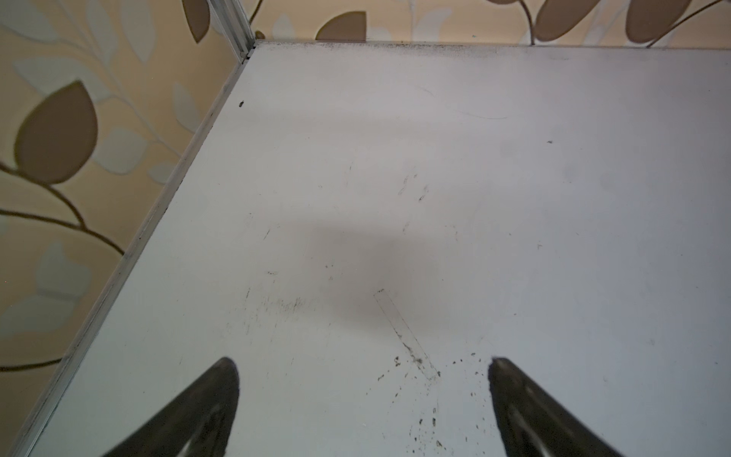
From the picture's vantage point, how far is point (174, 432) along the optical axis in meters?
0.06

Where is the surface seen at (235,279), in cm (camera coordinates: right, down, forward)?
(-13.9, 5.2, 27.4)

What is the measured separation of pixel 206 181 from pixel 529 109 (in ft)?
1.43

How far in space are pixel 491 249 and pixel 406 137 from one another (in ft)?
0.55

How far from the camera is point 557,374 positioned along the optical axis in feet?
0.69

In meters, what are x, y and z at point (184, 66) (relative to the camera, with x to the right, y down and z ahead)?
(-0.281, -0.236, 0.395)

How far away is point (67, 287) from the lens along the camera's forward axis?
0.978 feet

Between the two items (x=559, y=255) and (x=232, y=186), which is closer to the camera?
(x=559, y=255)

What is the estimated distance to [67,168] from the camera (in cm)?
28.0

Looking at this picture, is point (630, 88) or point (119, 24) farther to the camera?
point (630, 88)

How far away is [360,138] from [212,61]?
32.1 cm

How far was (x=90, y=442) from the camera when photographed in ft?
0.74

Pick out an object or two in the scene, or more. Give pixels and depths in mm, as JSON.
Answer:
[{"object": "table", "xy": [513, 157], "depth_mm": 302}]

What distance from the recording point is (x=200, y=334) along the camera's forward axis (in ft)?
0.83

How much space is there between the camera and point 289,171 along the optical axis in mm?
330

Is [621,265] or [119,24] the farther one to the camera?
[119,24]

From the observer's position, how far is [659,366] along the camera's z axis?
204 mm

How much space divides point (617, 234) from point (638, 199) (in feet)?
0.16
